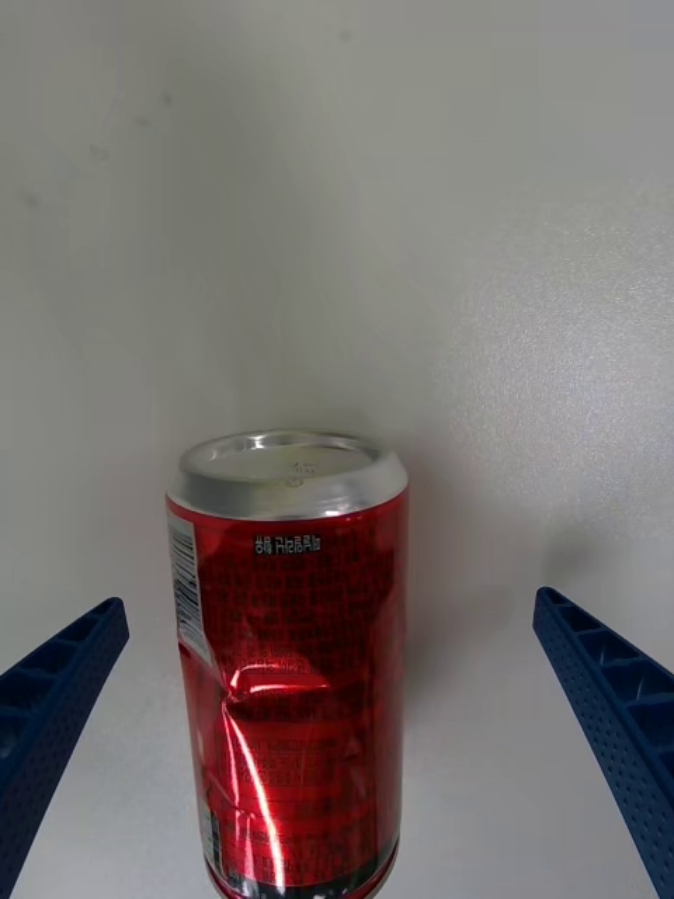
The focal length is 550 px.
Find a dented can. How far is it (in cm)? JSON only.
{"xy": [294, 660], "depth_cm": 10.7}
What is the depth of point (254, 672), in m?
0.11
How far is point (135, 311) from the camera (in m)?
0.14
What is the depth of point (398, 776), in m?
0.13
